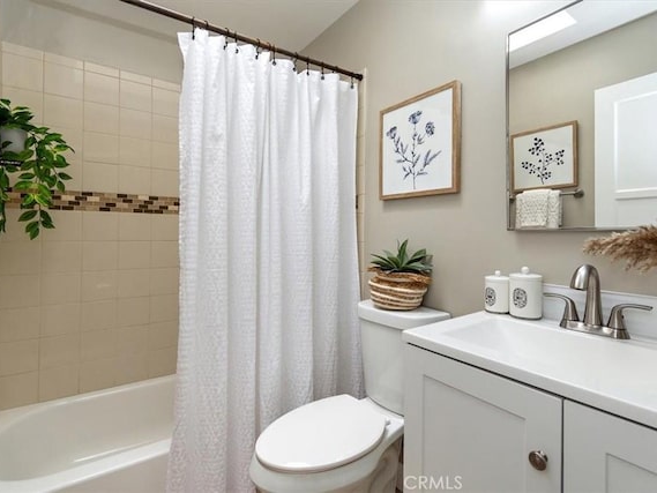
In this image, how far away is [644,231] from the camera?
2.57 feet

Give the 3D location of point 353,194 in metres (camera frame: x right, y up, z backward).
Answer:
(0.13, 0.27, -1.82)

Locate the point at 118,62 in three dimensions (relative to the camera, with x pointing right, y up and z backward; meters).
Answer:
(-1.15, 1.01, -1.98)

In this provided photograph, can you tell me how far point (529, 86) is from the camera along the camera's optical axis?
1.16 m

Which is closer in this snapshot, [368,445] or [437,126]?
[368,445]

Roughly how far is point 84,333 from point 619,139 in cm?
243

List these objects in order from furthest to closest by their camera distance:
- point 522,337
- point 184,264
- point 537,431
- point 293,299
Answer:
point 293,299
point 184,264
point 522,337
point 537,431

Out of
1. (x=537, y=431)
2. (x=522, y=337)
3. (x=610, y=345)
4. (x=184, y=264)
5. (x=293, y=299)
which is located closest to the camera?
(x=537, y=431)

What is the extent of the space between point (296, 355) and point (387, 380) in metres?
0.43

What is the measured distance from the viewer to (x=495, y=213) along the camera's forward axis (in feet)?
4.12

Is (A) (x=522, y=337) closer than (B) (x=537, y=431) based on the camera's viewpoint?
No

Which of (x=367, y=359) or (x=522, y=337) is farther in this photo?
(x=367, y=359)

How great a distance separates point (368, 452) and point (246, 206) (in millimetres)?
996

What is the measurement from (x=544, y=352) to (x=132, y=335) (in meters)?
2.02

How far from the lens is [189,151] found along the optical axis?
1.34 metres

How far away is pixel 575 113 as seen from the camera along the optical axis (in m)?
1.06

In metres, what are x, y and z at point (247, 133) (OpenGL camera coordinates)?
(-0.33, 0.46, -1.44)

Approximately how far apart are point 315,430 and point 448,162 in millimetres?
1126

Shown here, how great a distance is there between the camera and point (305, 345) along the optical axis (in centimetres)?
157

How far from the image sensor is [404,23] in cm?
161

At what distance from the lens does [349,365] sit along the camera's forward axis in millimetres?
1786

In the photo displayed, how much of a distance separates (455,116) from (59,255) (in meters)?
1.99

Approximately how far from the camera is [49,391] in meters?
1.81
